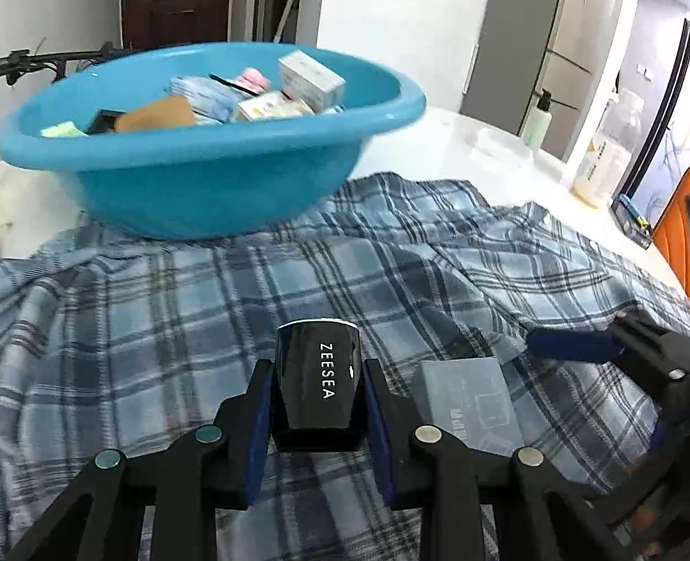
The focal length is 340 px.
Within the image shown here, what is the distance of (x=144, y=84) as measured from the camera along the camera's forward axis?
295 millimetres

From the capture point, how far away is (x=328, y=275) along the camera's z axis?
0.711ft

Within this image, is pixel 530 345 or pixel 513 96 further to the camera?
pixel 513 96

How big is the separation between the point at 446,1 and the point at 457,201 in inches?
66.54

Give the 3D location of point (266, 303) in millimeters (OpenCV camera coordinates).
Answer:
(-45, 13, 194)

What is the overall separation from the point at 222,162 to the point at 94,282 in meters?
0.11

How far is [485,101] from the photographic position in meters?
1.62

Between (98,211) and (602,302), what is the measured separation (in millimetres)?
405

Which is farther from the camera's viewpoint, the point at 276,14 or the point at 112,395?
the point at 276,14

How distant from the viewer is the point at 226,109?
0.25 meters

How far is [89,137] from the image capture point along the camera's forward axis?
11.0 centimetres

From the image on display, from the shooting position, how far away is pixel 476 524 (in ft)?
0.16

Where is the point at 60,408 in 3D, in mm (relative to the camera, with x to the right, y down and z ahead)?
(-131, 61, 111)

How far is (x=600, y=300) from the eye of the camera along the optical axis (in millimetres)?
249

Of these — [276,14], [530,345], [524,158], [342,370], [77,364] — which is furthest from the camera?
[276,14]

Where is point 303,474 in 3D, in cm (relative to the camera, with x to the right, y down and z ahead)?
(-1.6, 8.3, 13.0)

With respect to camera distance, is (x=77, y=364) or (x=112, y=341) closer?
(x=77, y=364)

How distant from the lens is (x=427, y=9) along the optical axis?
4.174ft

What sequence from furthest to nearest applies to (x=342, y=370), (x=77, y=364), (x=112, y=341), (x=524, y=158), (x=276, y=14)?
(x=276, y=14)
(x=524, y=158)
(x=112, y=341)
(x=77, y=364)
(x=342, y=370)

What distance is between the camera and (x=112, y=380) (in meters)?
0.14

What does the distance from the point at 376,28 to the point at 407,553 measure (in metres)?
1.76

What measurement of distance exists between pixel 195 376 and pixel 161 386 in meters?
0.02

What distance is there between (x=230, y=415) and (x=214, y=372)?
0.08 metres
